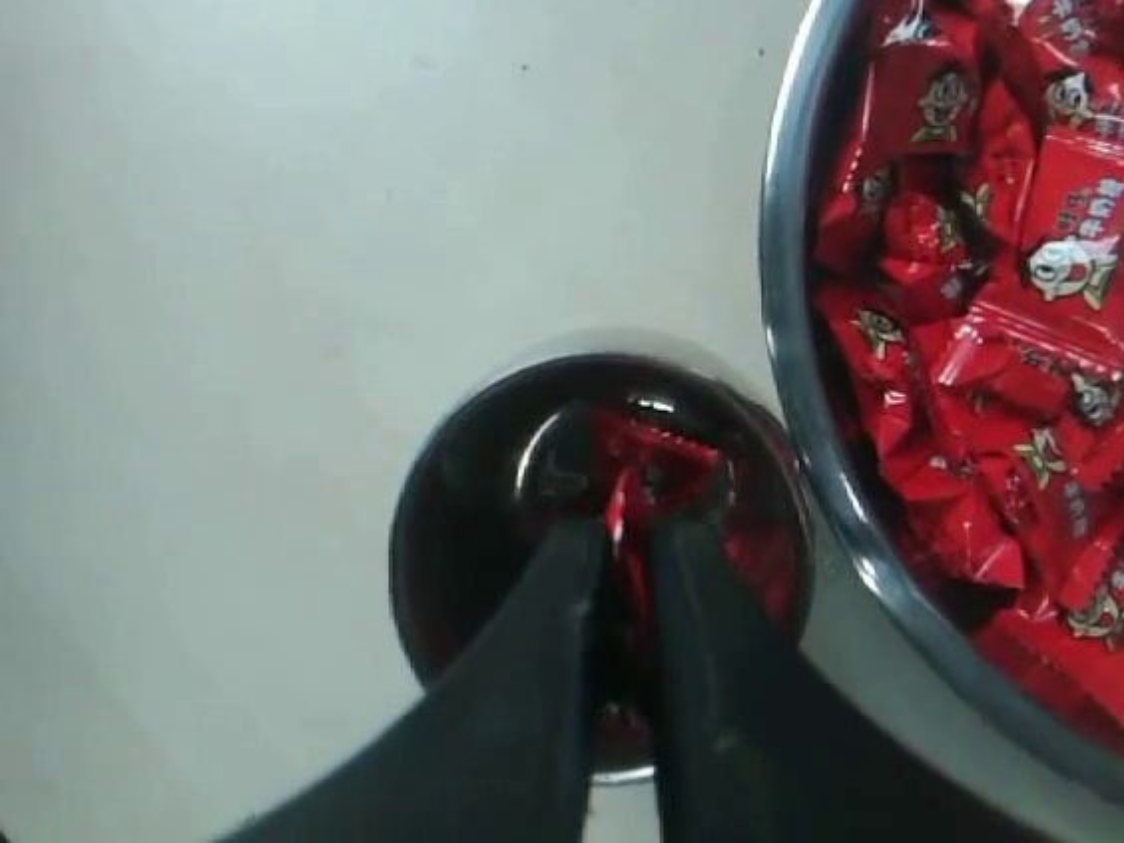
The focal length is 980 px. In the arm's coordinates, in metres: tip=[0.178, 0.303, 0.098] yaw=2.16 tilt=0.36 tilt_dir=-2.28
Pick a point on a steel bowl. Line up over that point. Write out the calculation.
Steel bowl: at (826, 70)
Going straight down, the gripper lands at: (671, 456)
Gap right in the picture ≈ 0.030 m
Gap up in the picture ≈ 0.082 m
Picture right, in the arm's axes = (cos(yaw), sin(yaw)) = (cos(2.16), sin(2.16)) = (-0.556, 0.831)
Picture up, in the arm's axes = (-sin(yaw), cos(yaw)) = (-0.831, -0.556)
Move = gap right × picture right + gap up × picture up = 0.030 × (-0.556, 0.831) + 0.082 × (-0.831, -0.556) = (-0.085, -0.021) m
Target = tip + move = (0.178, 0.303) + (-0.085, -0.021) = (0.093, 0.282) m
Distance to move = √((-0.085)² + (-0.021)²) = 0.088 m
Lined up to begin with (within 0.02 m)? 0.088 ≥ 0.02, so no
